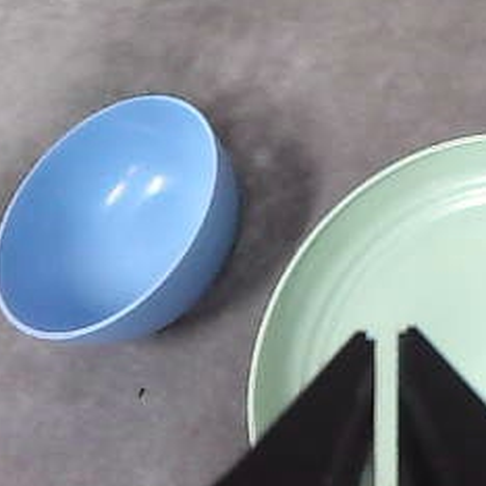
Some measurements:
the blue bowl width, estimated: 131mm
